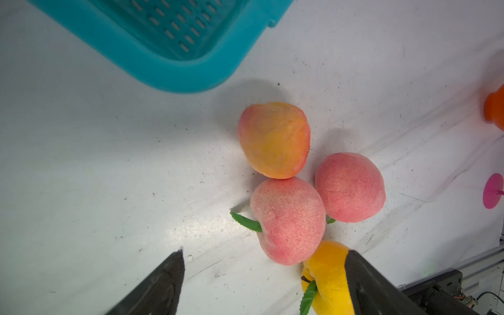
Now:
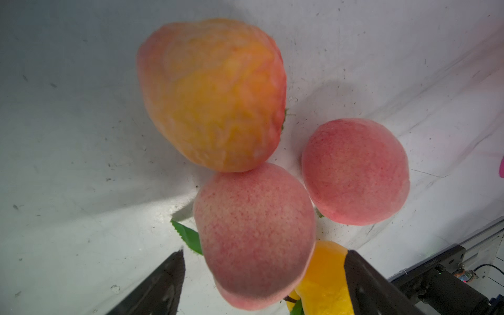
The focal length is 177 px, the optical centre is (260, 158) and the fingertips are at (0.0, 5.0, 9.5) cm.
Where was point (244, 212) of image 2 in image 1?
[287, 199]
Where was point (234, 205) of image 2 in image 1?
[281, 195]
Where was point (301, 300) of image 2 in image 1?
[314, 279]
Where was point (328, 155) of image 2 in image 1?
[333, 174]
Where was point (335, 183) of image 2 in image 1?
[337, 191]
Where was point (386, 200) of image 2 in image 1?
[368, 202]
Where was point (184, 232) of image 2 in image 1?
[241, 218]
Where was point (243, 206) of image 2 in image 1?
[287, 196]
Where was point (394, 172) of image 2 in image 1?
[372, 185]
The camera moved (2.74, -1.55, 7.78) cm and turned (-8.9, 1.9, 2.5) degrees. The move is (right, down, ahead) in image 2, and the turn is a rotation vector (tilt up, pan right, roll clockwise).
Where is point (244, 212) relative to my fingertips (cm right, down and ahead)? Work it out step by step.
Same point in image 1: (287, 199)
Lens distortion: small
Without the rotation = (287, 199) rotated by (8.9, -1.9, -2.5) degrees = (282, 170)
Shift in y = 170 − 212 = -42 px
Pixels from centre = 170 − 158 = 12 px
Depth = (focal length × move down − pixels from centre × move ahead) / shift = (177 × (-1.55) − 12 × 7.78) / (-42) = (-274.35 − 93.36) / (-42) = -367.71 / (-42) = 8.8 cm
Right of the camera ≈ -0.8 cm
Down from the camera ≈ 2.5 cm
Offset = (right, down, depth) − fingertips = (-0.8, 2.5, 8.8) − (0.0, 5.0, 9.5) = (-0.8, -2.5, -0.7) cm
If I closed now, would that point be between the fingertips? no
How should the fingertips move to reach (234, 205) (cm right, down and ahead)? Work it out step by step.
Same point in image 1: (281, 195)
Lens distortion: small
Without the rotation = (281, 195) rotated by (8.9, -1.9, -2.5) degrees = (276, 166)
Shift in x = 276 − 234 = 42 px
Pixels from centre = 276 − 260 = 16 px
Depth = (focal length × move right − pixels from centre × move ahead) / shift = (177 × 2.74 − 16 × 7.78) / 42 = (484.98 − 124.48) / 42 = 360.5 / 42 = 8.6 cm
Right of the camera ≈ -1.3 cm
Down from the camera ≈ 2.1 cm
Offset = (right, down, depth) − fingertips = (-1.3, 2.1, 8.6) − (0.0, 5.0, 9.5) = (-1.3, -2.9, -0.9) cm
If I closed now, would that point be between the fingertips? no
